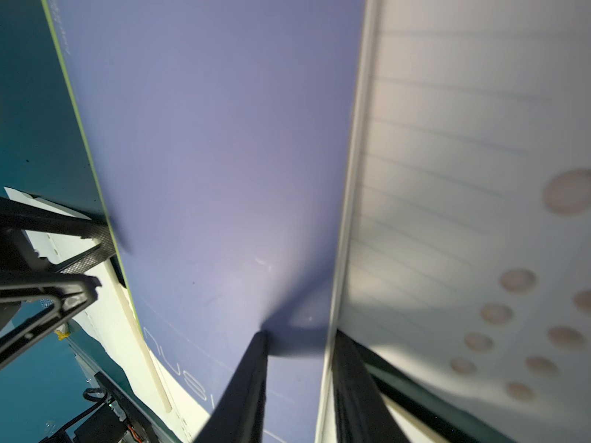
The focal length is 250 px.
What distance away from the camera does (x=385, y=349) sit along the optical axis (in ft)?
0.27

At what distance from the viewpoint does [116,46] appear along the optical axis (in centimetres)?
8.5

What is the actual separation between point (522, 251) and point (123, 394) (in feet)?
1.95

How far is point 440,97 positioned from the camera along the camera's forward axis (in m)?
0.05

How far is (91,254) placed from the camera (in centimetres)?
15.3

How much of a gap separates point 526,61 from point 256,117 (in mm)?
56

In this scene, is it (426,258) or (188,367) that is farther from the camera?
(188,367)

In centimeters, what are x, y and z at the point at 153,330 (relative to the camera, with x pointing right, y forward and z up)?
(-10.9, 18.9, -7.7)

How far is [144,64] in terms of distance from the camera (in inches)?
3.17

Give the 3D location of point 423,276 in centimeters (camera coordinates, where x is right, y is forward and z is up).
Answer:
(3.4, 6.7, -1.3)

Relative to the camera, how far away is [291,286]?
8.8 cm

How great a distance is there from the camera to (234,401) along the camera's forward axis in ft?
0.23

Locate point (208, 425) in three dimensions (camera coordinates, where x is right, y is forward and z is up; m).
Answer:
(-0.022, 0.063, -0.047)

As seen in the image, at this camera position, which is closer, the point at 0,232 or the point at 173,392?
the point at 0,232

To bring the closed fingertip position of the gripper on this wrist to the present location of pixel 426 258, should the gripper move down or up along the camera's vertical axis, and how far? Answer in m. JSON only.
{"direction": "up", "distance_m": 0.039}

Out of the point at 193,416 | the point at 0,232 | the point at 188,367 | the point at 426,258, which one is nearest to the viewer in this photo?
the point at 426,258

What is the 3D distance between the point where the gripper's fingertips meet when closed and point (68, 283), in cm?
11.0

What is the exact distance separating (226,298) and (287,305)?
3.4cm

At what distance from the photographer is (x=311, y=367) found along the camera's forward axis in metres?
0.10

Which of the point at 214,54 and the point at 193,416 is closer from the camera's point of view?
the point at 214,54

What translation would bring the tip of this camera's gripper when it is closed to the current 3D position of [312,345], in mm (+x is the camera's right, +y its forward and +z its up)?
(8, -1, 4)

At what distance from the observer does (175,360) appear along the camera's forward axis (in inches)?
7.27

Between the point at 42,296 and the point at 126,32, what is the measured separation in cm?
11.4

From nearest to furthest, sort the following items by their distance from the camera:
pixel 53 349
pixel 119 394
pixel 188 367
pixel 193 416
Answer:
pixel 188 367, pixel 193 416, pixel 119 394, pixel 53 349

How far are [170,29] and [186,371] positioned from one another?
19.3 centimetres

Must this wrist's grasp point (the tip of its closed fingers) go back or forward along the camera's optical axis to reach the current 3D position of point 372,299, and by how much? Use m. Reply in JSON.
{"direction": "back", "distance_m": 0.019}

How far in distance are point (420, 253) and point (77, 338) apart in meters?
0.67
